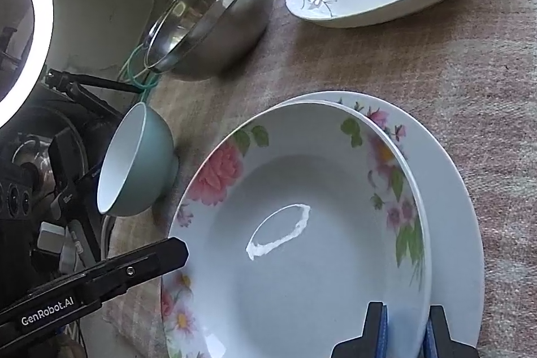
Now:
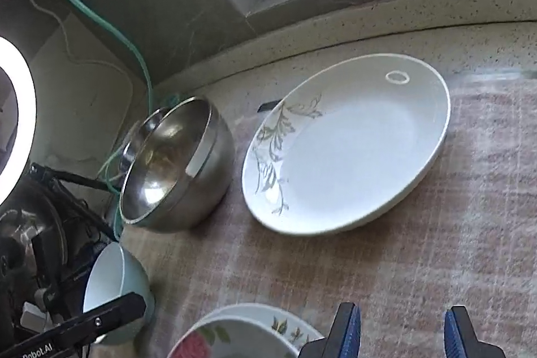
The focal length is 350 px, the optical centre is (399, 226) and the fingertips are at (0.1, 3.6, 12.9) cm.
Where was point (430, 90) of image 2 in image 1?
out of view
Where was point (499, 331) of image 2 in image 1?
out of view
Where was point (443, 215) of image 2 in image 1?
[514, 0]
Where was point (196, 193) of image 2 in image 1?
[231, 27]
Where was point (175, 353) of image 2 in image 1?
[198, 178]
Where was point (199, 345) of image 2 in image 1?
[229, 160]
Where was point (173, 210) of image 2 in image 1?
[204, 43]
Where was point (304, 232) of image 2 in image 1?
[360, 20]
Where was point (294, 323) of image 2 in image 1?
[352, 99]
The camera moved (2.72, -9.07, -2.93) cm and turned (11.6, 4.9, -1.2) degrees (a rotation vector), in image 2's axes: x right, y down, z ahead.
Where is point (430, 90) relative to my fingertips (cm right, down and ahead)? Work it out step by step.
Same point in image 1: out of view, so can't triangulate
Estimated depth: about 25.4 cm
Right of the camera: about 2.4 cm
Down from the camera: about -10.4 cm
Offset = (right, down, depth) - fingertips = (2.4, -10.4, 25.4) - (0.1, 3.6, 12.9) = (2.3, -14.0, 12.5) cm
Between the fingers? no
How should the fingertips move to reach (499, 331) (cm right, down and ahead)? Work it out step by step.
Same point in image 1: out of view, so can't triangulate
Estimated depth: about 18.8 cm
Right of the camera: about 5.8 cm
Down from the camera: about 6.0 cm
Offset = (right, down, depth) - fingertips = (5.8, 6.0, 18.8) - (0.1, 3.6, 12.9) = (5.7, 2.4, 5.9) cm
Between the fingers? no
